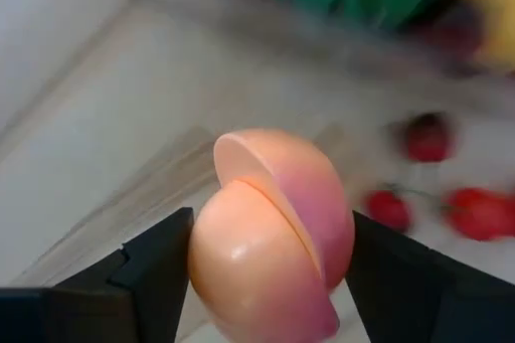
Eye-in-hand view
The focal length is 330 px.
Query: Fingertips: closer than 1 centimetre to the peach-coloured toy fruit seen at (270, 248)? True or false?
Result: False
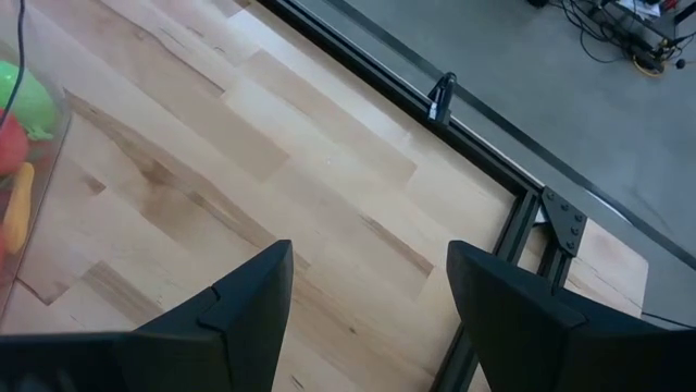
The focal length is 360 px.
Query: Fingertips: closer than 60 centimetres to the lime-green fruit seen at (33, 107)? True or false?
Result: True
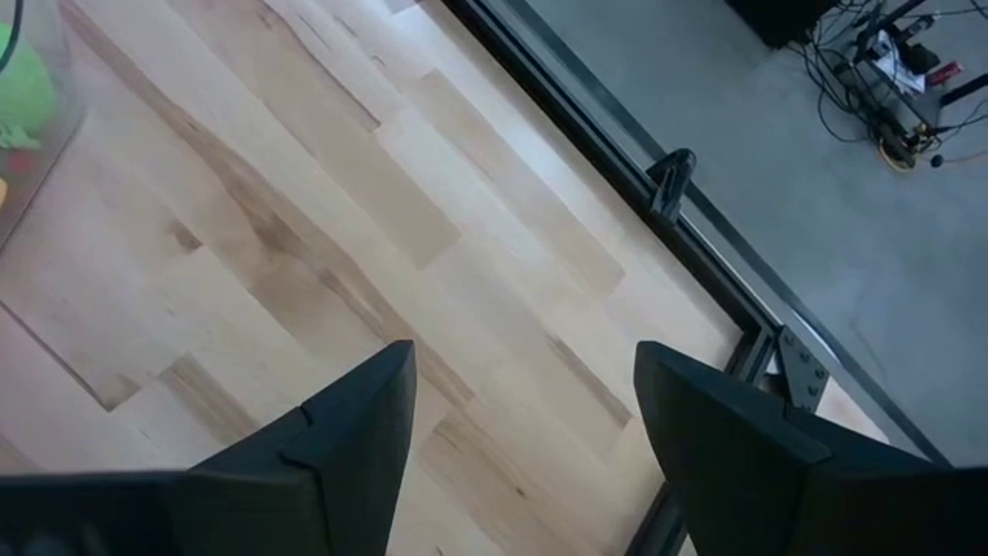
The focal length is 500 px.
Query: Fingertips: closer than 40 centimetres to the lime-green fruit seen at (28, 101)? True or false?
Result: True
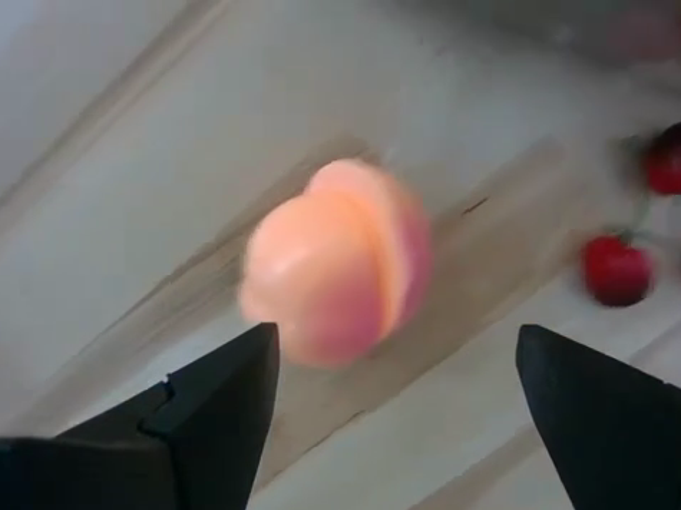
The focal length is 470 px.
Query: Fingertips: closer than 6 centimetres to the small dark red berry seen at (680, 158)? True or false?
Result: False
